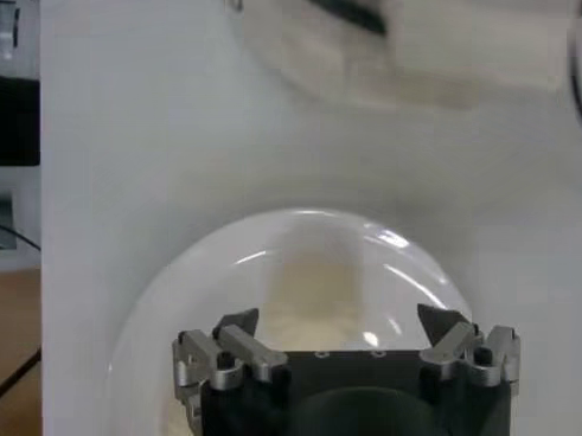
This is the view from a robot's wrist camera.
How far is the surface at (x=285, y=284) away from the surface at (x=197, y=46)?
0.220 m
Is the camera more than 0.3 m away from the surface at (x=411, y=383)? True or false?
false
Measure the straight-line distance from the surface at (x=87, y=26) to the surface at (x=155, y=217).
0.171 m
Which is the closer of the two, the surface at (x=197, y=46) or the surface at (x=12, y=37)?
the surface at (x=197, y=46)
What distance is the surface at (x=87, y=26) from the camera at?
0.345 m
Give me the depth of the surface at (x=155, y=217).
0.341 m
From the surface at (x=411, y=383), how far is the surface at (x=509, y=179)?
0.291 m
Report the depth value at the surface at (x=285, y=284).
0.336 m
